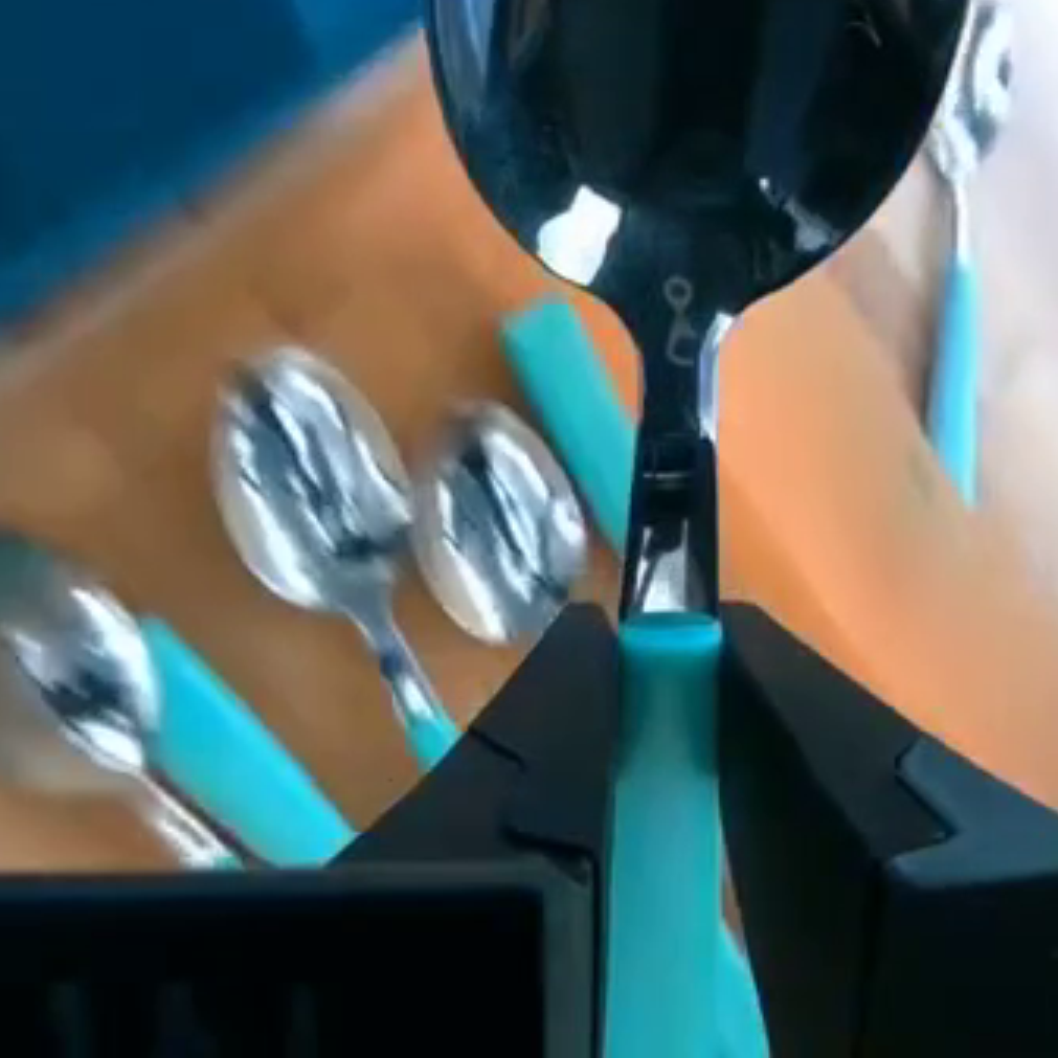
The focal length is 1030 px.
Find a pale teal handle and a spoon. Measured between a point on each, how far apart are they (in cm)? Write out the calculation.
Pale teal handle: at (227, 761), depth ≈ 20.9 cm
Spoon: at (302, 456), depth ≈ 21.1 cm
Gap across the image ≈ 6.4 cm
Depth gap = 21.1 - 20.9 = 0.2 cm
Total distance = sqrt(gap across the image^2 + depth gap^2) = sqrt(6.4^2 + 0.2^2) = 6.4 cm
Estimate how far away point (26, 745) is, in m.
0.201
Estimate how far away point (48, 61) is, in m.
0.204
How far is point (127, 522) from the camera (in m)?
0.214
